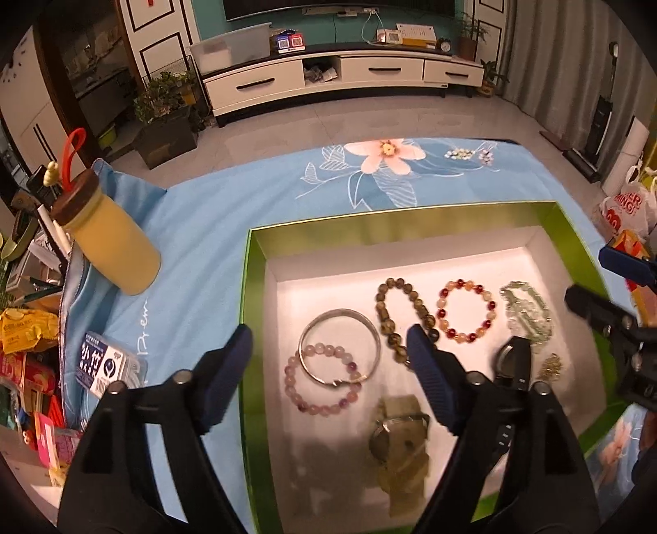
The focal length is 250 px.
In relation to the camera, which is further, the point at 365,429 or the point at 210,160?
the point at 210,160

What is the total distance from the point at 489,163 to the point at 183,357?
45.7 cm

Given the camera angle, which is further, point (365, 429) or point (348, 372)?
point (348, 372)

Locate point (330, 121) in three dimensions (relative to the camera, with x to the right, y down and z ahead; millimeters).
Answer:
(11, -799, 1297)

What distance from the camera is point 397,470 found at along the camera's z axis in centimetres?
8.8

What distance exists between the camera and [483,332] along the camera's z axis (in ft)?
0.57

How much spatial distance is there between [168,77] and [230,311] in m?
1.74

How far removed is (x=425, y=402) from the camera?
15.3 centimetres

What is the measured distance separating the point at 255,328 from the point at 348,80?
168.4 cm

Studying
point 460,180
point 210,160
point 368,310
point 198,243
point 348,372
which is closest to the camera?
point 348,372

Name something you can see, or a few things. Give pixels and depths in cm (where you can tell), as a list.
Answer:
- black watch (513, 366): 13.3 cm
- blue flowered cloth (230, 214): 27.2 cm
- brown bead bracelet (400, 318)
- red bead bracelet (467, 310)
- silver bangle (340, 346)
- pale watch (400, 440): 9.8 cm

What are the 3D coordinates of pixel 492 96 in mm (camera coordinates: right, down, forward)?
(1609, -1603, 1676)

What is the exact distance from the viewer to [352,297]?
20.6cm

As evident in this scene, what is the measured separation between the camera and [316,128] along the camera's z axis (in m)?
1.26

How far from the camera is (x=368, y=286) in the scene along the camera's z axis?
0.21 metres

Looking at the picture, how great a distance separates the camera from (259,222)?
26.1 cm

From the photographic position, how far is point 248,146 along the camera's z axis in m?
1.21

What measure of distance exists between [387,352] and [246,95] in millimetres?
1613
